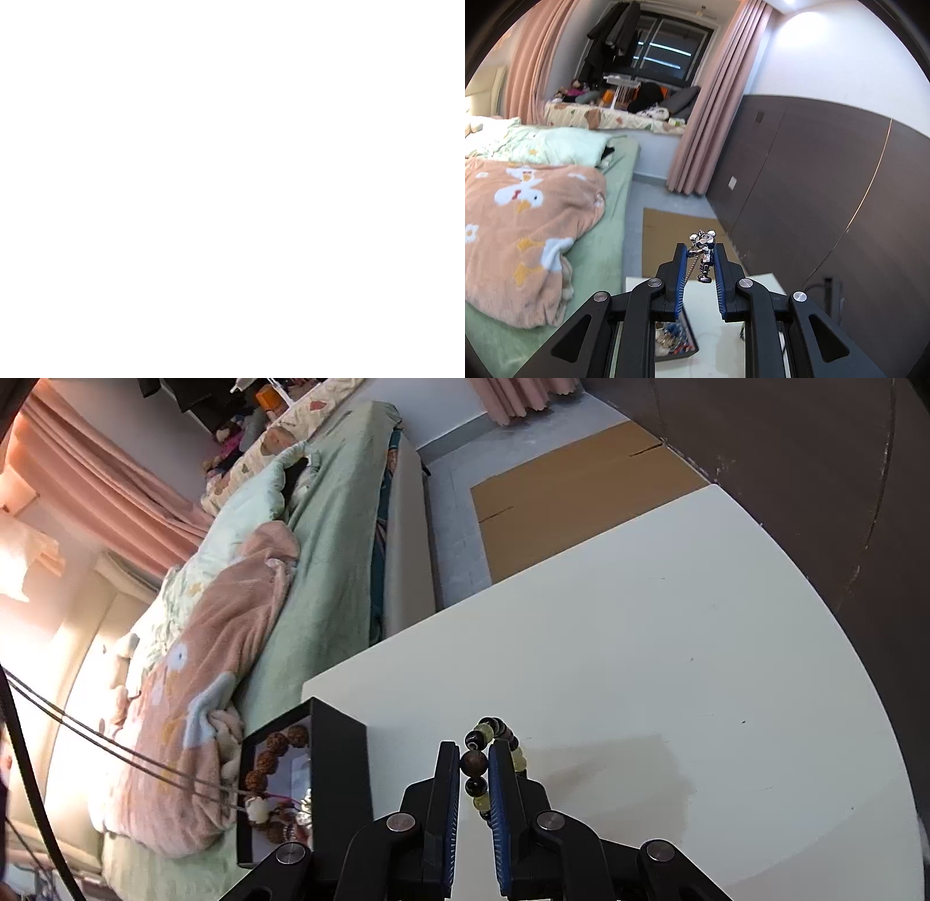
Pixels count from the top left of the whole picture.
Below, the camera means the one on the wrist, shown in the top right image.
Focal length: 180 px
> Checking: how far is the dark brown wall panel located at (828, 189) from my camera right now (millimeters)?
~698 mm.
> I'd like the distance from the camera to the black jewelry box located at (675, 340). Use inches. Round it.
~10 in.
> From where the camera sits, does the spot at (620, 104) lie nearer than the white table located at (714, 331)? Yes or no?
No.
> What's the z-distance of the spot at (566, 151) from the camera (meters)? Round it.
~0.60 m.
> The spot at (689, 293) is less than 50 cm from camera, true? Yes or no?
Yes.
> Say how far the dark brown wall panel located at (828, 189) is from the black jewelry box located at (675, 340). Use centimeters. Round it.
~86 cm.
